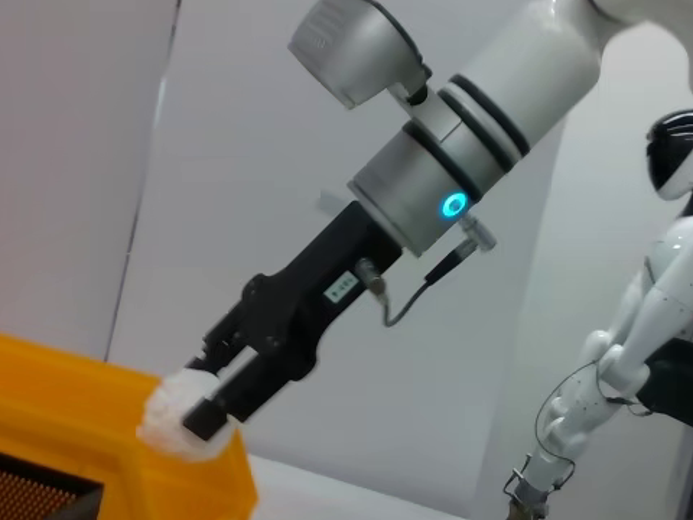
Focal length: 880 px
Compute the depth of the paper ball at (172, 409) in camera coordinates. In cm, please. 51.7
Compute the depth of pixel (663, 519) in camera coordinates. In cm, please. 207.1
Compute the depth of pixel (80, 328) in camera coordinates. In cm, please. 85.9
Compute the depth of pixel (116, 87) in camera coordinates. In cm, please. 81.8
Compute the depth of pixel (370, 488) in camera coordinates. In cm, please. 86.9
